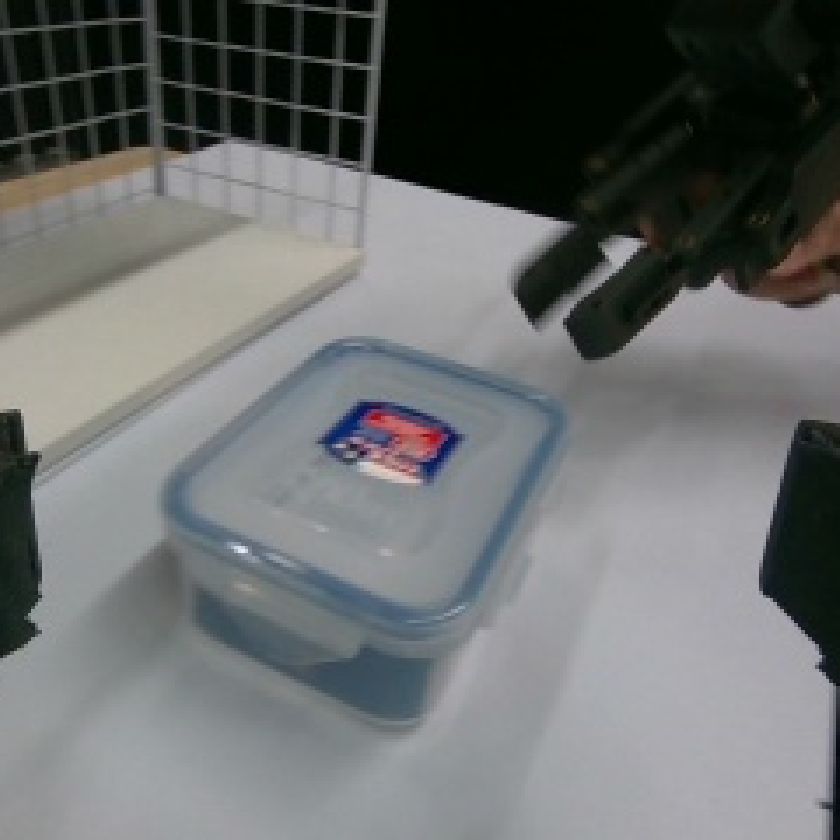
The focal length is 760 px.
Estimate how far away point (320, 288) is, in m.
0.422
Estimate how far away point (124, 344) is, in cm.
34.6
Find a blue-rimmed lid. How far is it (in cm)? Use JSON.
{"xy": [365, 523], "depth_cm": 20.2}
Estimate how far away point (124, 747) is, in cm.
19.8
